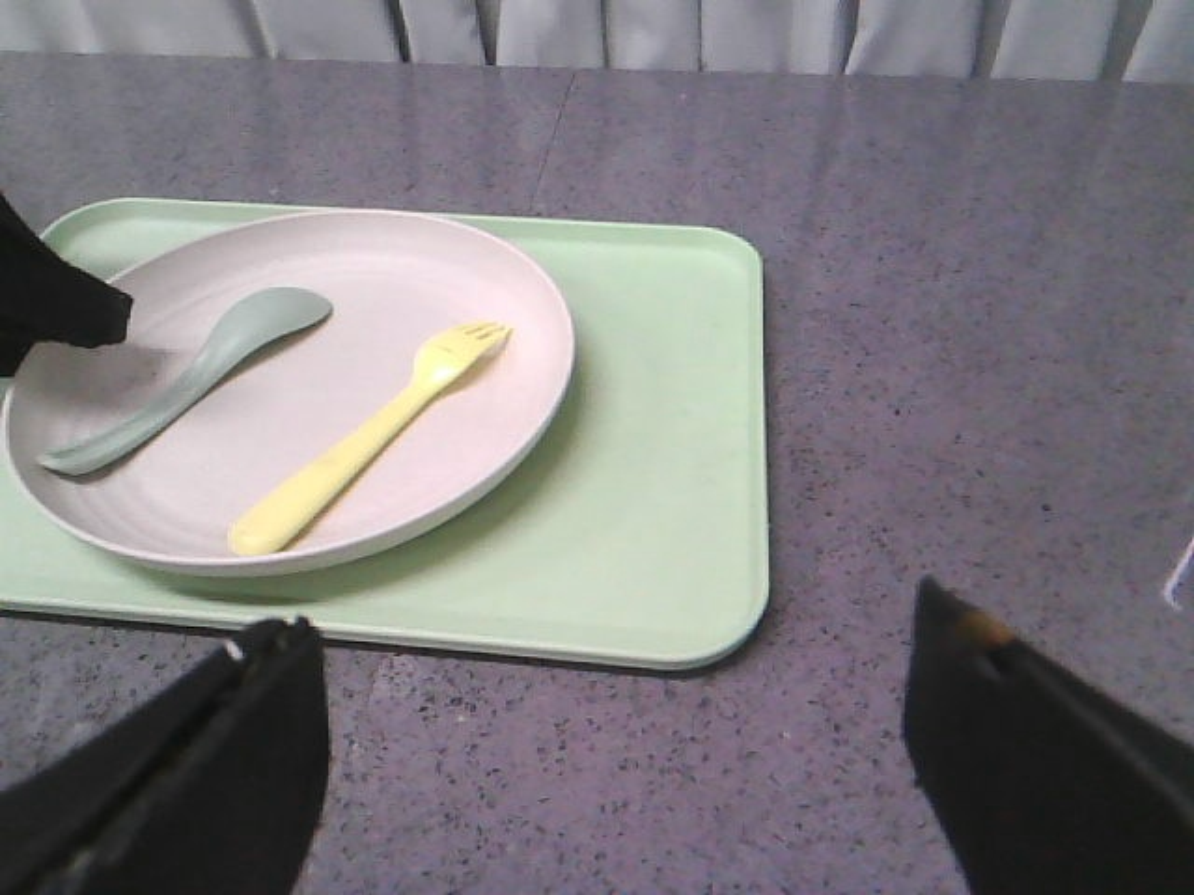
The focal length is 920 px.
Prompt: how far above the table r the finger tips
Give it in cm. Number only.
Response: 16.0

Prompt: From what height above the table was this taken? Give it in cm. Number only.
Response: 26.2

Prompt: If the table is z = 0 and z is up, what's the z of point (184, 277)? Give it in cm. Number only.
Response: 2.2

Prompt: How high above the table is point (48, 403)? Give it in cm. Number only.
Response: 2.2

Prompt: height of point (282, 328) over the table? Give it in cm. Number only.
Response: 1.5

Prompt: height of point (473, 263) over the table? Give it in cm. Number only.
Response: 2.1

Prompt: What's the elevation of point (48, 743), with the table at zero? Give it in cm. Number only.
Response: 0.0

